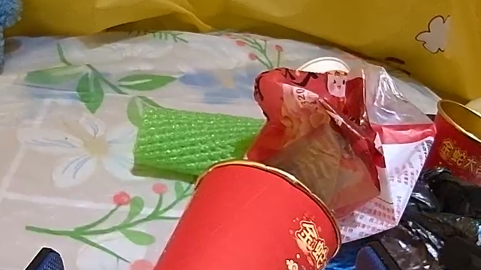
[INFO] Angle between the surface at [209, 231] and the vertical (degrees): 71
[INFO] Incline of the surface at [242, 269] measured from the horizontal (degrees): 8
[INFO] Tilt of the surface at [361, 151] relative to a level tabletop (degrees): 89
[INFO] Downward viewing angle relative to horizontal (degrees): 32
